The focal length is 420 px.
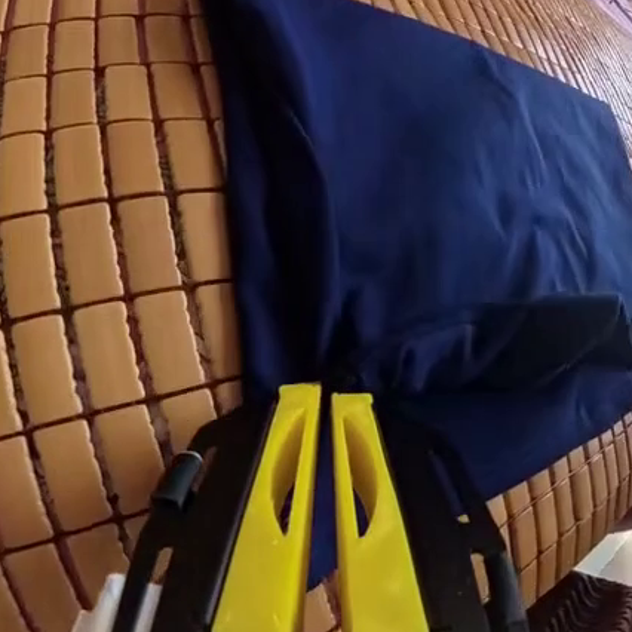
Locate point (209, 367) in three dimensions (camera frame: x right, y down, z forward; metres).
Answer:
(-0.039, 0.018, 0.150)

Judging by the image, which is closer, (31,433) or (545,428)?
(31,433)

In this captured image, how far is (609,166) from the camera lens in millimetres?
339

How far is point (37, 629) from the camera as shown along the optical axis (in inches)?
3.90

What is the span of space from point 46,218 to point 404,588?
0.526ft

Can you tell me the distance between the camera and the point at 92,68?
6.23 inches

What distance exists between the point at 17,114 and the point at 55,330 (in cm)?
9.6

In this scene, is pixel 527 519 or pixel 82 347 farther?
pixel 527 519

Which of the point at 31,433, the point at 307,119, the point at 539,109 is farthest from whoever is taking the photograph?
the point at 539,109

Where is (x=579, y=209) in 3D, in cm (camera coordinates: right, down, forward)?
(20.8, -9.2, 29.3)

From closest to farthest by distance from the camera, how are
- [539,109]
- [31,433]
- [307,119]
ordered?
[31,433] → [307,119] → [539,109]

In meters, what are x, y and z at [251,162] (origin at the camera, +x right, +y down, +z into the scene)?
(-0.027, -0.064, 0.169)

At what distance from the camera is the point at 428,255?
0.660 feet

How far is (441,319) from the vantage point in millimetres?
192

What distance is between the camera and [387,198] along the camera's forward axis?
202 millimetres

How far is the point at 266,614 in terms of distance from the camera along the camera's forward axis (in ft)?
0.183

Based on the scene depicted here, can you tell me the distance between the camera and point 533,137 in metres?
0.287

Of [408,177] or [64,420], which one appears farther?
[408,177]

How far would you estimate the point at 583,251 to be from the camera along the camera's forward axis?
11.00 inches

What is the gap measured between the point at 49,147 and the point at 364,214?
139 mm

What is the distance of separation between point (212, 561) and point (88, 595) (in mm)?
92

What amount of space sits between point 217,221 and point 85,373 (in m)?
0.076

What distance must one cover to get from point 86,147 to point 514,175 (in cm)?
25.0
